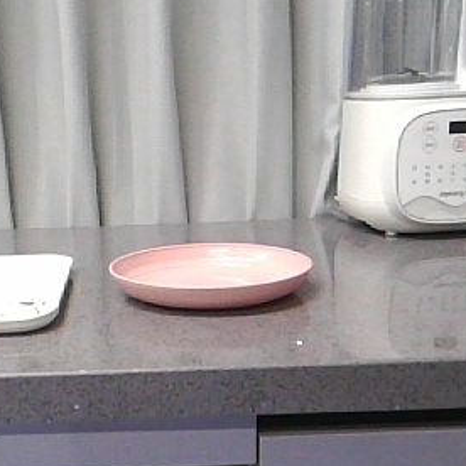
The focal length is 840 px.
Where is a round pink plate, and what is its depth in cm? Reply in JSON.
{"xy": [196, 267], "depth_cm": 87.3}
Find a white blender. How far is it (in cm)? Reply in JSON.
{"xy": [429, 151], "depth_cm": 97.4}
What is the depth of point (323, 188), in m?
1.195
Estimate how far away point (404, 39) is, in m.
1.084
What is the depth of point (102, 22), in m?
1.136
